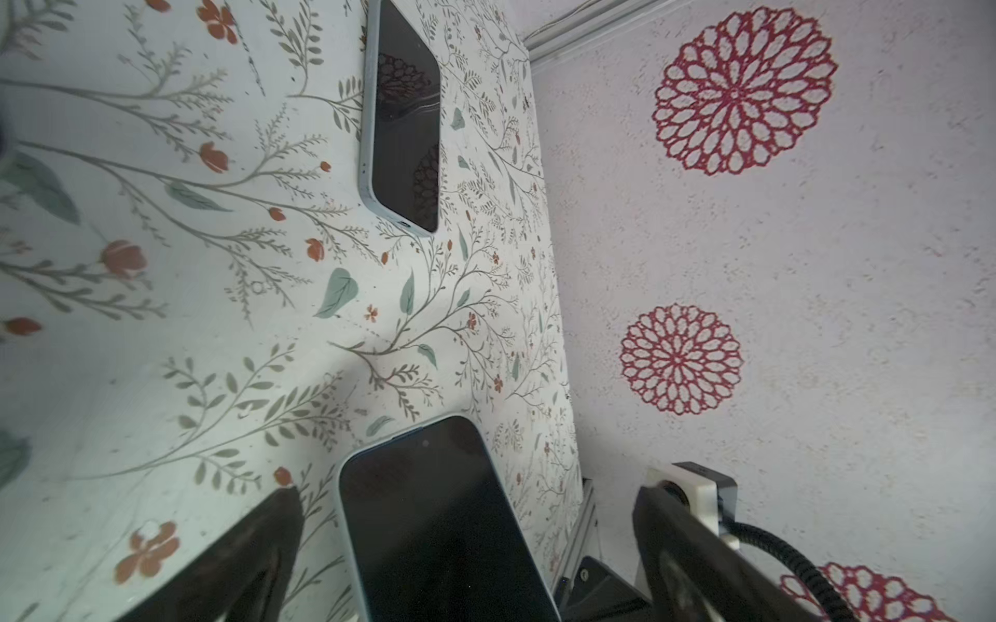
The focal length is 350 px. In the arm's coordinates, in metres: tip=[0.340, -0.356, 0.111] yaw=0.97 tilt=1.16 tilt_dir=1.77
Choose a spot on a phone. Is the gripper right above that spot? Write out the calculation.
Phone: at (437, 551)
Going straight down, the gripper lands at: (246, 473)
Error right in the picture ≈ 0.051 m
Error up in the picture ≈ -0.032 m
Picture right, in the arm's axes = (cos(yaw), sin(yaw)) = (cos(0.97), sin(0.97)) = (0.565, 0.825)
Picture up, in the arm's axes = (-sin(yaw), cos(yaw)) = (-0.825, 0.565)
Move = error right × picture right + error up × picture up = 0.051 × (0.565, 0.825) + (-0.032) × (-0.825, 0.565) = (0.055, 0.024) m
Target = tip + move = (0.340, -0.356) + (0.055, 0.024) = (0.395, -0.332) m
Distance to move = √(0.055² + 0.024²) = 0.060 m
Lined up (within 0.02 m)? 0.060 ≥ 0.02, so no
